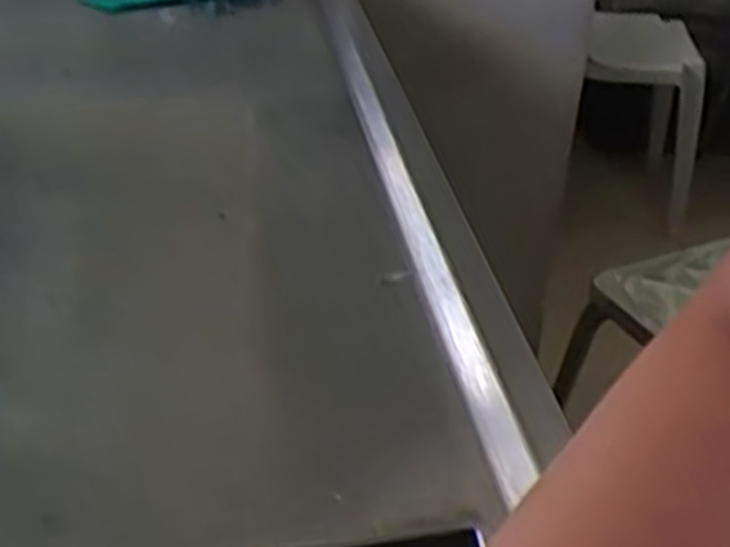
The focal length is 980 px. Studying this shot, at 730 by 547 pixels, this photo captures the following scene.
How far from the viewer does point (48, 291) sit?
1.674 feet

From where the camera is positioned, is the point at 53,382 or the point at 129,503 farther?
the point at 53,382

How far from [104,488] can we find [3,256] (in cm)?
20.8

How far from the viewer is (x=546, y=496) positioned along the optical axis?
295mm

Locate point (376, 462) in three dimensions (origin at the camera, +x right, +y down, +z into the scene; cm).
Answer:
(0.5, 8.3, 43.9)

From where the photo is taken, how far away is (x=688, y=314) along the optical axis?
0.293 m

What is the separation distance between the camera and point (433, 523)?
39.0cm

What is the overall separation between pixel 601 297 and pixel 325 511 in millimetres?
1010

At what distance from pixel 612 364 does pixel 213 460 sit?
2.980 feet

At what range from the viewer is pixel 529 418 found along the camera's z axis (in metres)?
0.429

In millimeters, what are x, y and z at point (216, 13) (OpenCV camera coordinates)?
(-133, -233, 875)

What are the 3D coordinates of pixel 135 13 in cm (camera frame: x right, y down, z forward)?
(-20.9, -23.7, 89.1)

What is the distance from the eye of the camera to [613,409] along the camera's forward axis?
29.2 cm

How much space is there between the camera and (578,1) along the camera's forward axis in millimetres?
1159

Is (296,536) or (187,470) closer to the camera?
(296,536)

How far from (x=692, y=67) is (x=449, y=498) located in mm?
1979

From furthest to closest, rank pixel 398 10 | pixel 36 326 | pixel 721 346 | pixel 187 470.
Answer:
pixel 398 10
pixel 36 326
pixel 187 470
pixel 721 346

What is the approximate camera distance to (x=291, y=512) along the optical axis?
0.397 meters

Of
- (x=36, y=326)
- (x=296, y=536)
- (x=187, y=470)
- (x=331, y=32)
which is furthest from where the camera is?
(x=331, y=32)

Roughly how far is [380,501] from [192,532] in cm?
7.5

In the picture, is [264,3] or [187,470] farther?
[264,3]

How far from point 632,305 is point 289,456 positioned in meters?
0.946

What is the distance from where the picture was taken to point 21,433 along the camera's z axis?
0.427 m
